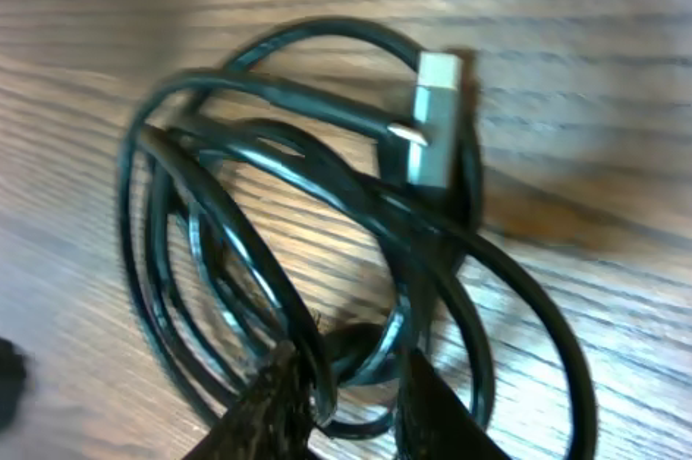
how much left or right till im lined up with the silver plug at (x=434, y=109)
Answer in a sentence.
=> Centering the tool tip on the silver plug at (x=434, y=109) calls for a sideways translation of 1.6 cm to the right.
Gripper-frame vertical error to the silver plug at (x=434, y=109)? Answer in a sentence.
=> The gripper's vertical error to the silver plug at (x=434, y=109), expressed in its own frame, is 4.5 cm up.
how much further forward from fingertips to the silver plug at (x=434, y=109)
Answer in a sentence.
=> In the gripper's forward direction, the gap from the tips to the silver plug at (x=434, y=109) measures 3.1 cm.
